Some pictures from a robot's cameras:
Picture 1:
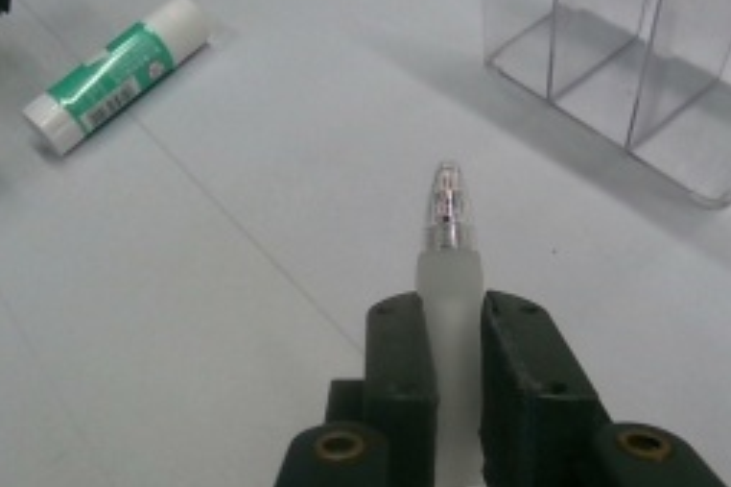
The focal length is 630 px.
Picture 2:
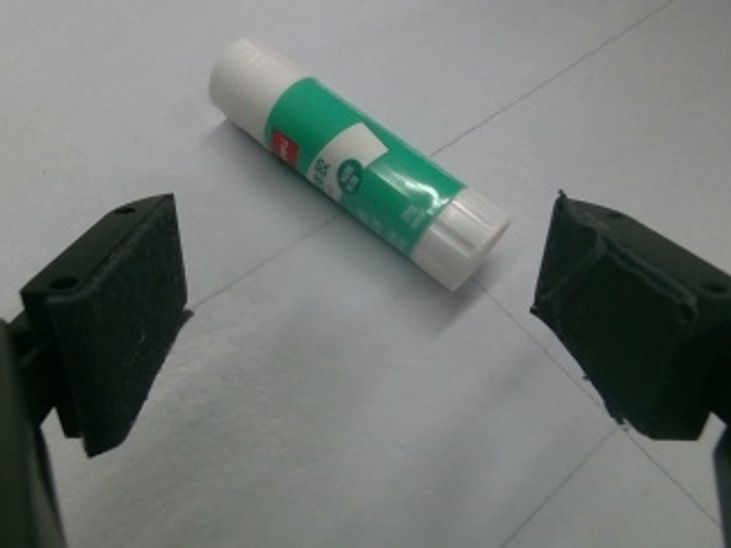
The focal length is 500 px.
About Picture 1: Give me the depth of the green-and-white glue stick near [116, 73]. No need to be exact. The camera is 29 centimetres from the green-and-white glue stick near [116, 73].
